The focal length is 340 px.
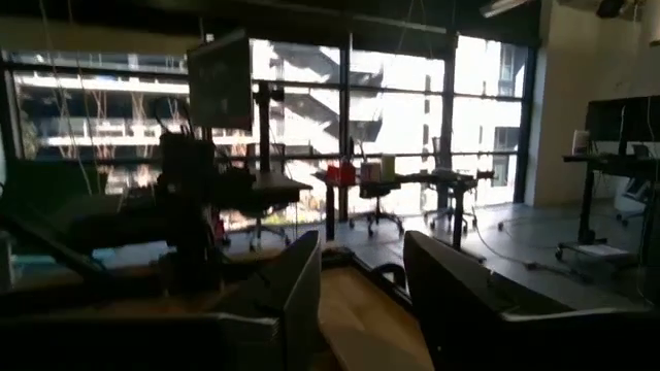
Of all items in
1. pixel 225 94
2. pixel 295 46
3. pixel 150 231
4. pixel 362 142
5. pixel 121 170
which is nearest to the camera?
pixel 150 231

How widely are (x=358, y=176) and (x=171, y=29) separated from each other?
6.791 feet

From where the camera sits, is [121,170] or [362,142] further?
[362,142]

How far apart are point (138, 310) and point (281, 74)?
3120mm

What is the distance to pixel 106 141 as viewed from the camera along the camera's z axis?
2.91 m

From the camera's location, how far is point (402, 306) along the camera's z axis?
63.2 centimetres

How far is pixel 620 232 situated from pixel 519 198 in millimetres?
1374

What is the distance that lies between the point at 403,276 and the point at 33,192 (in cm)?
291.5

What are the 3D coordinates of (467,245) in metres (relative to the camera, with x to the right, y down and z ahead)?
(1.345, 0.606, 3.433)

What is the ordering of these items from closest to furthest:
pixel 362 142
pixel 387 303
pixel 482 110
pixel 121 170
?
1. pixel 387 303
2. pixel 121 170
3. pixel 362 142
4. pixel 482 110

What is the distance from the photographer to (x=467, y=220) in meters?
4.00

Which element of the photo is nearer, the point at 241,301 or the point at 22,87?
the point at 241,301

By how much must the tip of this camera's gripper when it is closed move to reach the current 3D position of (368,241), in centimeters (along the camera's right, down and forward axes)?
(30.7, 52.7, 323.1)

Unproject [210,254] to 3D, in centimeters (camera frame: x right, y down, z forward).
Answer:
(-26.3, 14.0, 69.6)

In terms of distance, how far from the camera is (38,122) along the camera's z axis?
2726mm

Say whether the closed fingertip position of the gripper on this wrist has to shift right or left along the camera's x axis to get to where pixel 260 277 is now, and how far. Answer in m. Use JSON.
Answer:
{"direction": "left", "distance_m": 0.027}

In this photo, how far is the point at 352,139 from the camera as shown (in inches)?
147.77

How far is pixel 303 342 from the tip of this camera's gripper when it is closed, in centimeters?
4.1

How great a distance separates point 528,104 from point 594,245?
2280mm

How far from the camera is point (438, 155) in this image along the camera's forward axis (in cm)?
417.7

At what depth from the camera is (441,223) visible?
3.91 m

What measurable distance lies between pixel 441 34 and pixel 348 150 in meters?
1.81

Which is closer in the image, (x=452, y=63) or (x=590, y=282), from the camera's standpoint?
(x=590, y=282)

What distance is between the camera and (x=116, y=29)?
2.74m

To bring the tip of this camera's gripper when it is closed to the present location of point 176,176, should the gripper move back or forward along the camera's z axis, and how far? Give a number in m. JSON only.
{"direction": "forward", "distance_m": 0.418}

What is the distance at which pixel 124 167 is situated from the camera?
2.99 meters

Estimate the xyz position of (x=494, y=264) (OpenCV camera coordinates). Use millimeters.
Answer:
(1413, 695, 2987)
